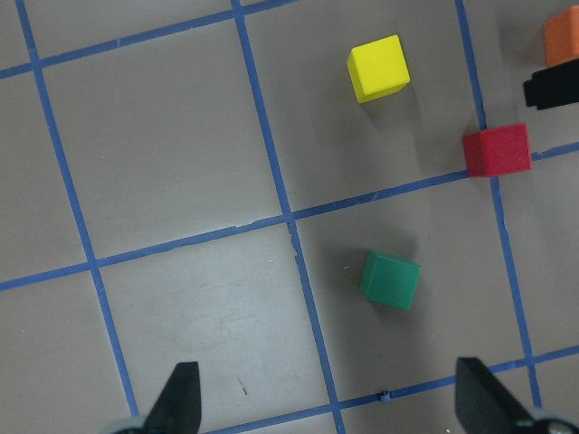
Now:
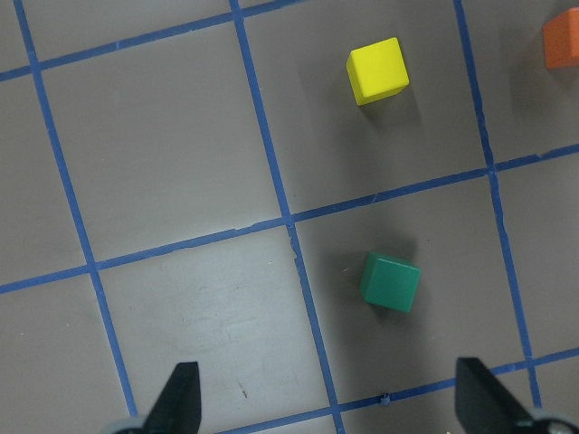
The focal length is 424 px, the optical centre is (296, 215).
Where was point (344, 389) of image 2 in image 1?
[344, 386]
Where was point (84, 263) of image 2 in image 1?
[85, 260]
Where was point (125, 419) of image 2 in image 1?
[125, 418]
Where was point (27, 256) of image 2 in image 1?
[28, 253]
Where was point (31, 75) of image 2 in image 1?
[32, 72]
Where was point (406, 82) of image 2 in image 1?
[407, 80]
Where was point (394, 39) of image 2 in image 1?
[395, 36]
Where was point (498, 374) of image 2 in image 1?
[497, 372]
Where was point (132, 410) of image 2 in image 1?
[133, 408]
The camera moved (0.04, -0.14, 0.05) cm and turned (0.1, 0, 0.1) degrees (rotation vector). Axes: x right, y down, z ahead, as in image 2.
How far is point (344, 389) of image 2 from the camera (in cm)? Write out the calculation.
Match in image 1: (344, 386)
Lens distortion: small
With the camera's turn undone = (344, 386) rotated by (-0.1, 0, -0.1) degrees = (344, 387)
Parallax in y = 387 - 389 = -2 px, too small to triangulate
Depth by eye: about 51.8 cm
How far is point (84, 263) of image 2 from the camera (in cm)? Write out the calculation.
Match in image 1: (85, 260)
Lens distortion: small
With the camera's turn undone = (85, 260) rotated by (-0.1, 0, -0.1) degrees = (85, 261)
Parallax in y = 261 - 263 = -2 px, too small to triangulate
Depth by eye: about 50.0 cm
